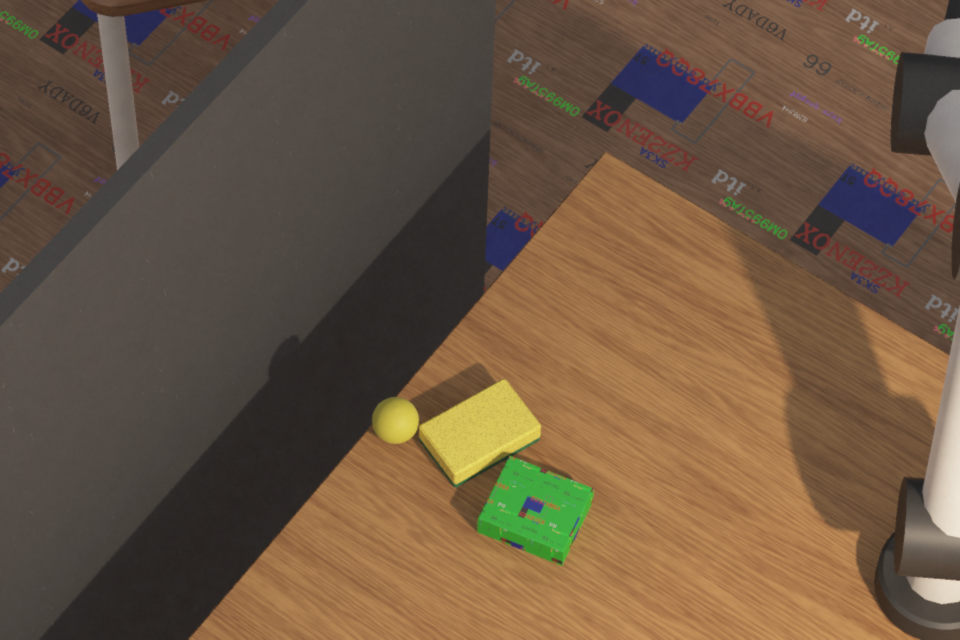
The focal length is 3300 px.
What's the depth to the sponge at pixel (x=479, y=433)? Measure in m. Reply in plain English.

Maybe 3.02 metres.

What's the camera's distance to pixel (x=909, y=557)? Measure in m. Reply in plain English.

About 2.84 metres.

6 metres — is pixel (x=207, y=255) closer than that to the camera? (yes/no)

yes

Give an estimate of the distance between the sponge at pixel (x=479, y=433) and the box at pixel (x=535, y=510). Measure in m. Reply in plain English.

0.09 metres or so.

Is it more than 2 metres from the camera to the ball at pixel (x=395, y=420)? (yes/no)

yes

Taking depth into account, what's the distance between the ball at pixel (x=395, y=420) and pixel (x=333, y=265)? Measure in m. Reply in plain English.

0.23 metres or so.

